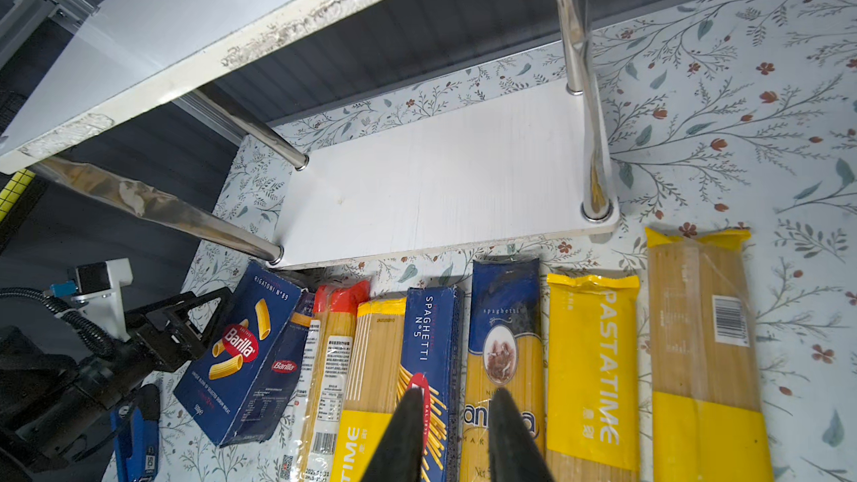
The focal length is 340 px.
Q1. Measure the sideways offset of the narrow spaghetti box at pixel (x=430, y=333) from the jaws.
A1. Best guess: 2.7 cm left.

Q2. tcp to the narrow spaghetti box at pixel (x=430, y=333) along the approach axis, how far
A2. That'd be 23.2 cm.

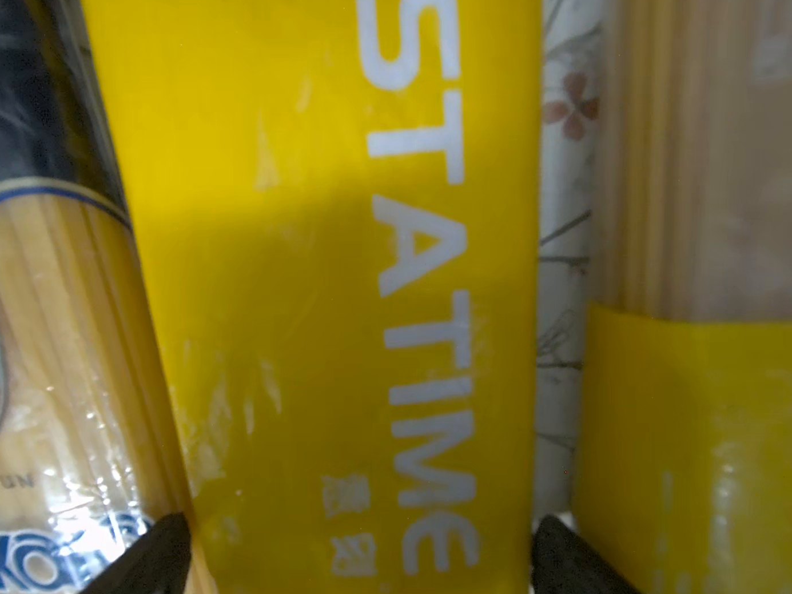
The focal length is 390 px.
Q3. Measure the sideways offset of the ankara bag at pixel (x=9, y=340) from the jaws.
A3. Best guess: 7.3 cm left.

Q4. tcp to the ankara bag at pixel (x=9, y=340) along the approach axis, how far
A4. That'd be 1.0 cm.

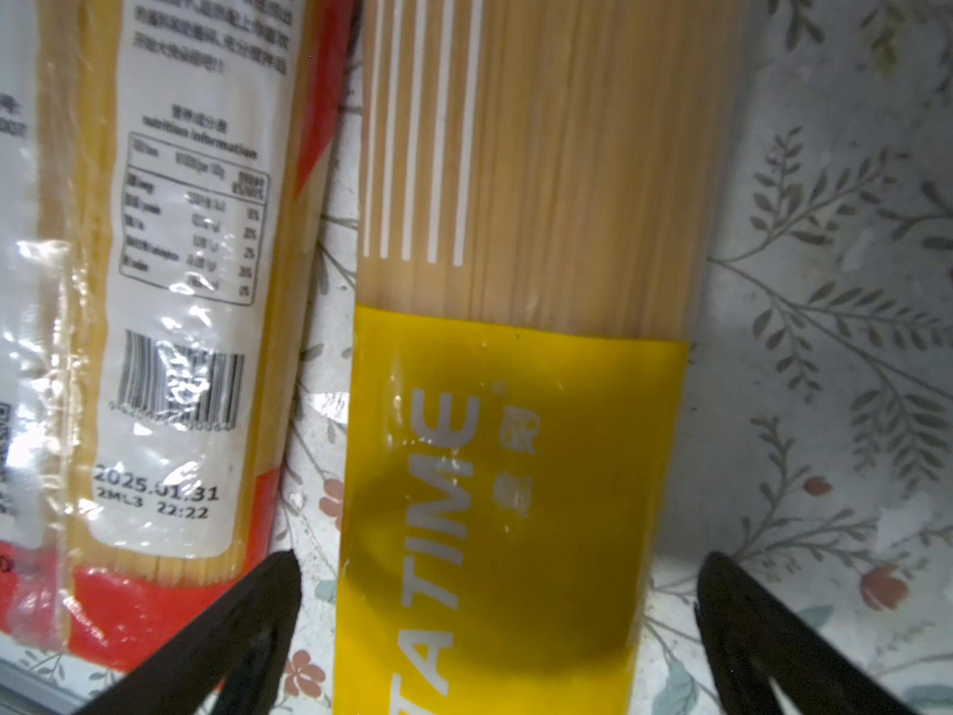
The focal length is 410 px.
Q5. Measure the sideways offset of the tabletop PASTATIME bag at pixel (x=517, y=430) from the jaws.
A5. Best guess: 0.5 cm right.

Q6. tcp to the tabletop PASTATIME bag along the approach axis, how far
A6. That'd be 0.7 cm.

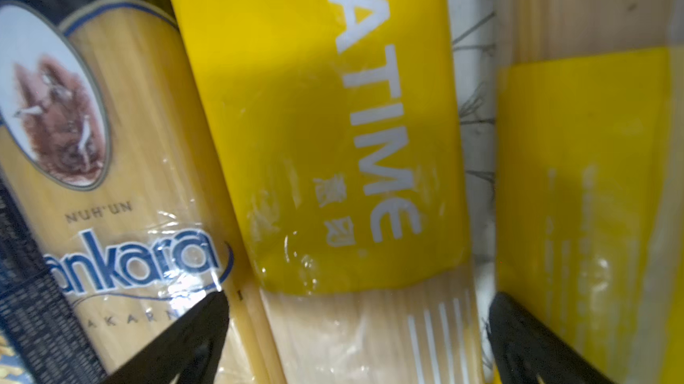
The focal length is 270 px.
Q7. Measure the sideways offset of the PASTATIME bag at pixel (x=330, y=109) from the jaws.
A7. Best guess: 0.7 cm left.

Q8. tcp to the ankara bag at pixel (x=115, y=171) along the approach axis, how far
A8. That'd be 1.7 cm.

